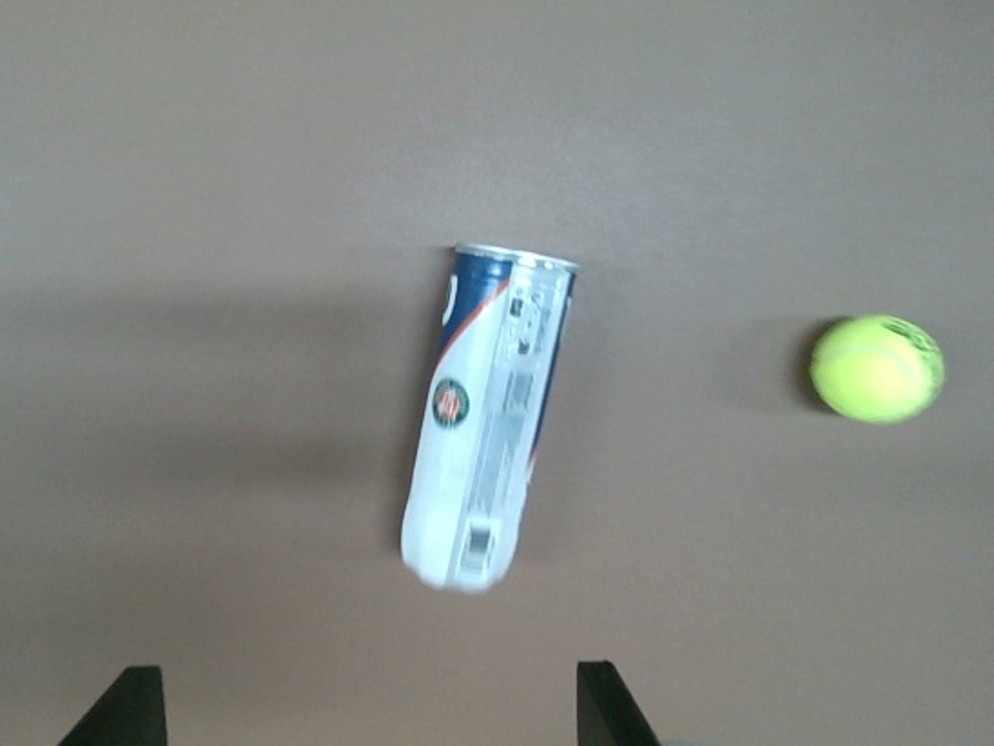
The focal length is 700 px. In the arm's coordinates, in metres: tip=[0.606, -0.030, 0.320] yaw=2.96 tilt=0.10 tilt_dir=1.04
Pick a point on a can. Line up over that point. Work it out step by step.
Can: at (487, 416)
Where the gripper would land: (413, 406)
Offset right in the picture ≈ 0.045 m
Offset up in the picture ≈ 0.008 m
Picture right, in the arm's axes = (cos(yaw), sin(yaw)) = (cos(2.96), sin(2.96)) = (-0.984, 0.181)
Picture up, in the arm's axes = (-sin(yaw), cos(yaw)) = (-0.181, -0.984)
Move = offset right * picture right + offset up * picture up = 0.045 * (-0.984, 0.181) + 0.008 * (-0.181, -0.984) = (-0.046, 0.000) m
Target = tip + move = (0.606, -0.030) + (-0.046, 0.000) = (0.560, -0.030) m
Distance to move = sqrt((-0.046)^2 + 0.000^2) = 0.046 m
Lined up before moving (within 0.02 m)? 0.046 >= 0.02, so no
